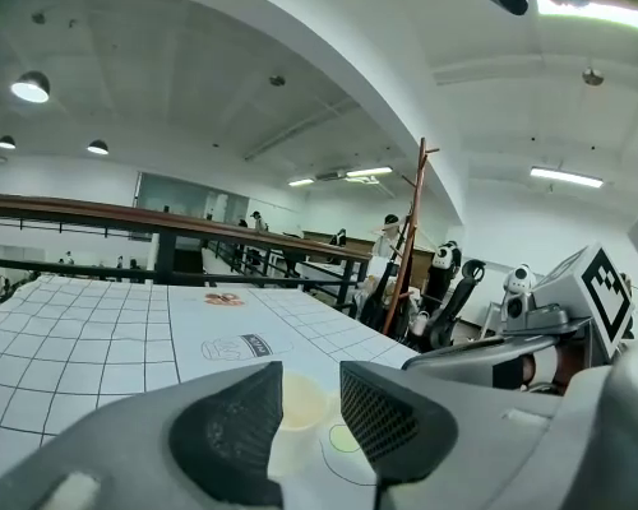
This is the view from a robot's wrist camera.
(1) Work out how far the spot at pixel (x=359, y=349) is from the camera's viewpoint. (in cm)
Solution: 43.4 cm
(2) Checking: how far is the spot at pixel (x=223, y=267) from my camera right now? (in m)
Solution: 2.722 m
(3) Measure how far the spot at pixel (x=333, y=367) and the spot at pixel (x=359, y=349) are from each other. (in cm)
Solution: 11.4 cm
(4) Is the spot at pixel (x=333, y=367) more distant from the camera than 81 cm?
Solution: No
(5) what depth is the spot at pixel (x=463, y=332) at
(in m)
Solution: 2.522 m
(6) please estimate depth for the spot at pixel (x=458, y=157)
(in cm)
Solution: 216.9 cm
